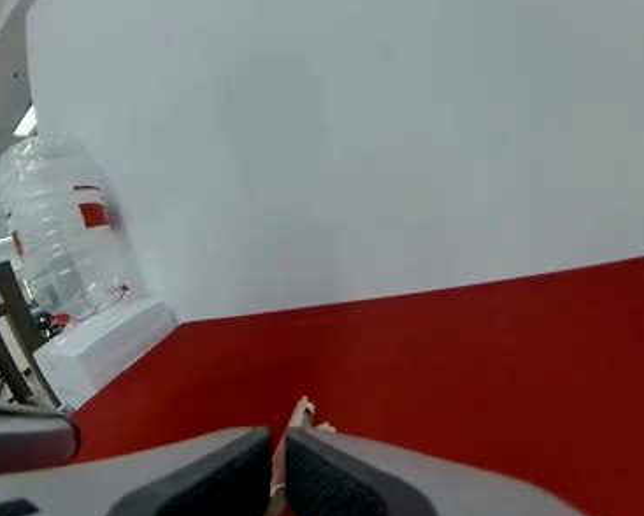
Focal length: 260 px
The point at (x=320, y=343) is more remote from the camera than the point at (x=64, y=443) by 34.9 centimeters.
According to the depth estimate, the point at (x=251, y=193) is 53.2 centimeters from the camera.
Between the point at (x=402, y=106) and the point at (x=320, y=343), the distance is 43.4 centimeters.
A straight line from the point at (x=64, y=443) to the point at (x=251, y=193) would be 51.3 centimeters long.
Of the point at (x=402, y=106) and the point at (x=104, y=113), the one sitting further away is the point at (x=104, y=113).
